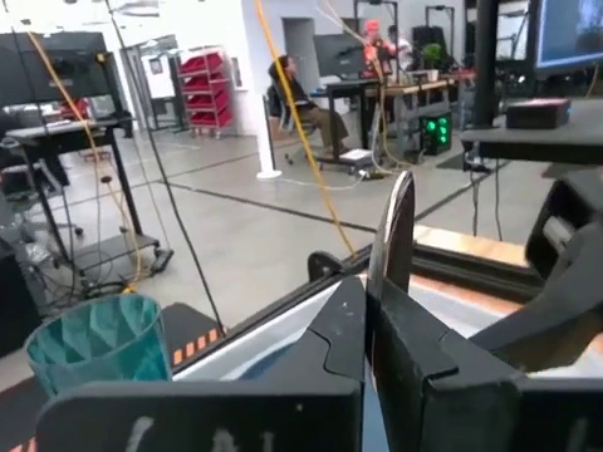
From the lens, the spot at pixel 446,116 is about 17.0 ft away.
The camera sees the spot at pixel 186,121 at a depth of 21.4 ft.
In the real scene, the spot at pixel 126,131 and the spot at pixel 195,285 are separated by 3.6 ft, point to point.
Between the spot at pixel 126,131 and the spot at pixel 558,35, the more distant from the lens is the spot at pixel 126,131.
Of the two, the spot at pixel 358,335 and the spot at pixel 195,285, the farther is the spot at pixel 195,285.
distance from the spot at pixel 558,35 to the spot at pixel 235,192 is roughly 12.7 ft
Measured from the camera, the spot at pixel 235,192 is 14.7 ft away.
